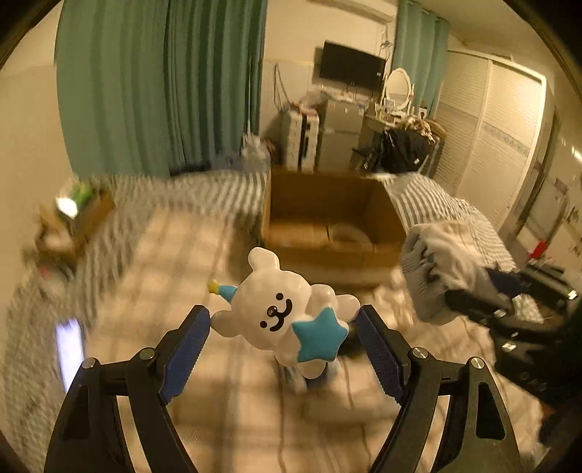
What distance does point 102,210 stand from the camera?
390 millimetres

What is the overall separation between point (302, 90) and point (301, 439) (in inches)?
95.98

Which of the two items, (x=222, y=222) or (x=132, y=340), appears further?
(x=222, y=222)

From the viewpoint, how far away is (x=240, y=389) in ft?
0.584

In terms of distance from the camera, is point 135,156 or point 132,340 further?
point 135,156

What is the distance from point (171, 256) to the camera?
28.9 cm

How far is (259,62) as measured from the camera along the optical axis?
5.184 feet

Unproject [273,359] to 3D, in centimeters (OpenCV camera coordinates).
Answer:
(-1.0, 11.9, 22.2)

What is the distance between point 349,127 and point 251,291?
217.5 cm

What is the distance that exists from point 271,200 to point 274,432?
0.393 m

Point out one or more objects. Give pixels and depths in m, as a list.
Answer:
- bear figurine [280, 309]: 0.101 m

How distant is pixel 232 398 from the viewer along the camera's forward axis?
0.549 ft

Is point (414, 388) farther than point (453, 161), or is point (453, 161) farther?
point (453, 161)

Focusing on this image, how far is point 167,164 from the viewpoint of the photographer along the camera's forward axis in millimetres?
1907

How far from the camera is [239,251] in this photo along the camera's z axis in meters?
0.361

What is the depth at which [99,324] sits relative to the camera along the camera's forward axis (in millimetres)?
195

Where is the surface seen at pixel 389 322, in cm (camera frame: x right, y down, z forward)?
(14.1, 9.6, 26.0)

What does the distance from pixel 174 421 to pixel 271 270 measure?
0.167 metres
